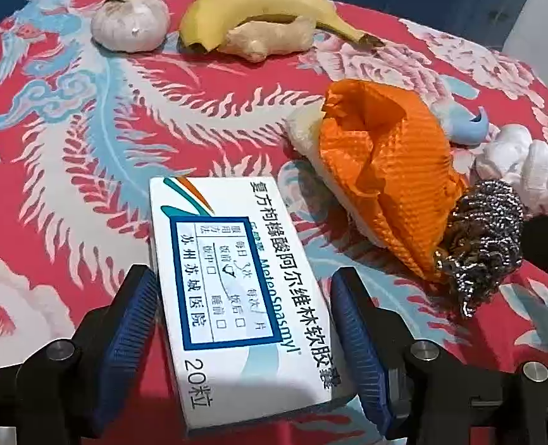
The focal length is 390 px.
- Seen from the camera, which is farther off, the spot at column 202, row 336 or the spot at column 153, row 72?
= spot at column 153, row 72
- Seen from the camera, which is farther off, the spot at column 525, row 212 or the spot at column 452, row 225?
= spot at column 525, row 212
- Seen from the camera, which is farther off, the spot at column 518, row 137 or the spot at column 494, row 20?
= spot at column 494, row 20
